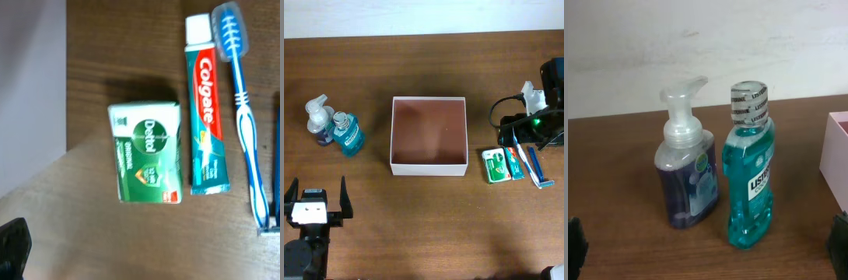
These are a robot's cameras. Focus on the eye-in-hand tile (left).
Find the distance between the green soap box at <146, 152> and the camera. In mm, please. Approximately 201 mm
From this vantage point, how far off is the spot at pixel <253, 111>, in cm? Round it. Approximately 20 cm
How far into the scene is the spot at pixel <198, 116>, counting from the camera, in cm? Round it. Approximately 19 cm
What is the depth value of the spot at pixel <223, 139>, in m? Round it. Approximately 0.21 m
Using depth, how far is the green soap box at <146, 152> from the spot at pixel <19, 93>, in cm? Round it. Approximately 10 cm
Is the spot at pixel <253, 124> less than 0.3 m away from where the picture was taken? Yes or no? Yes
